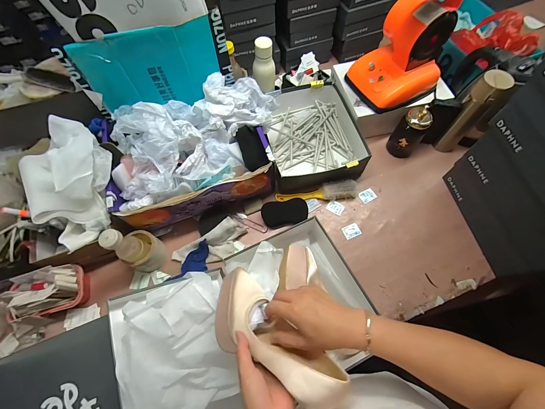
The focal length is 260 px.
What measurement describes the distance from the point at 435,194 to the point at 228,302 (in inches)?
25.63

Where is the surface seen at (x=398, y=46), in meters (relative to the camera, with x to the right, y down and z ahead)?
(0.324, -0.405, 0.656)

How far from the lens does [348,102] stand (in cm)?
74.2

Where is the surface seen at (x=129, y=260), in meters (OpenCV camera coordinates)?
(-0.331, 0.129, 0.593)

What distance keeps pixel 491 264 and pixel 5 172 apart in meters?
1.264

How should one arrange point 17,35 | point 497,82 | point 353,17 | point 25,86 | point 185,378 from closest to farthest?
point 185,378
point 497,82
point 25,86
point 353,17
point 17,35

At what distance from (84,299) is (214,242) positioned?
0.349 meters

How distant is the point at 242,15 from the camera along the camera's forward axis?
743 mm

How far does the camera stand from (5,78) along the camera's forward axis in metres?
0.648

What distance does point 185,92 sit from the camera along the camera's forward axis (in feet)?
2.255

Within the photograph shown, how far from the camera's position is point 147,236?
0.631 m

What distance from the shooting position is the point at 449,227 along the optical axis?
0.688 m

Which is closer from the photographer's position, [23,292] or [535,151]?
[535,151]

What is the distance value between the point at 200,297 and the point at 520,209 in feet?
2.100

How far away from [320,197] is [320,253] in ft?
0.520

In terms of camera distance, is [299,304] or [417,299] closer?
[299,304]

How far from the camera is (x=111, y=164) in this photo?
23.62 inches

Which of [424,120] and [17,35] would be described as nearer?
[424,120]

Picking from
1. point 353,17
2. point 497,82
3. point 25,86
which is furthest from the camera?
point 353,17

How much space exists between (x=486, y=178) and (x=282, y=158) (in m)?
0.499

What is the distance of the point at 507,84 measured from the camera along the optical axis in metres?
0.572

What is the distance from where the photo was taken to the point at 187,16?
537 millimetres

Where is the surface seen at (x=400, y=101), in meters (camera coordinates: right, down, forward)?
(0.346, -0.279, 0.690)
